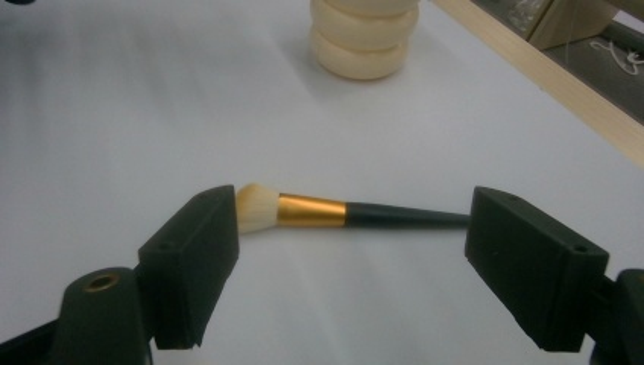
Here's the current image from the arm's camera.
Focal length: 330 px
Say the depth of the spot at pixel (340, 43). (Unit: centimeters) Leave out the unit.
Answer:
30.1
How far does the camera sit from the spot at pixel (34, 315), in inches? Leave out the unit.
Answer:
7.4
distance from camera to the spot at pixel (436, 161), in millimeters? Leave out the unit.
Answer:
281
